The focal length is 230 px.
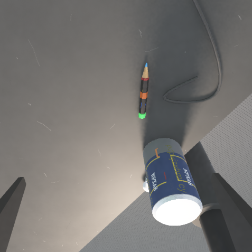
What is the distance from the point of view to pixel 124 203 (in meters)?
0.488

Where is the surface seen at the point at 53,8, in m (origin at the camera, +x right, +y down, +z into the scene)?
(-0.086, -0.139, 0.269)

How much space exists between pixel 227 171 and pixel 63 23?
1.599 meters

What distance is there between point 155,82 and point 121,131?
0.099 metres

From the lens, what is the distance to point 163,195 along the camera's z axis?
29.9 centimetres

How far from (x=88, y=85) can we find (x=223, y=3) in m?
0.195

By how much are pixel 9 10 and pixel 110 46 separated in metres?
0.126

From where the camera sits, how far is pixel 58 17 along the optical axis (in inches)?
10.82

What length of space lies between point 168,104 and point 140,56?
0.288 ft

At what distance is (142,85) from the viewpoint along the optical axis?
324mm

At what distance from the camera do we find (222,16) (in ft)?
0.938

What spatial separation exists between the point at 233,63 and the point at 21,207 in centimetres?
47.8

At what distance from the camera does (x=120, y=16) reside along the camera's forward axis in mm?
278

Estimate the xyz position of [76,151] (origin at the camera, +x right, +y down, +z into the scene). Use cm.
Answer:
(-8.6, 4.5, 39.8)

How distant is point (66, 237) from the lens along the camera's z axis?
0.555 metres

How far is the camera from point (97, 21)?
0.280m

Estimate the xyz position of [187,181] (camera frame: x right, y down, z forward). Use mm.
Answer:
(83, 74, 314)

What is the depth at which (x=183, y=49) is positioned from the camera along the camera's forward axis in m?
0.306
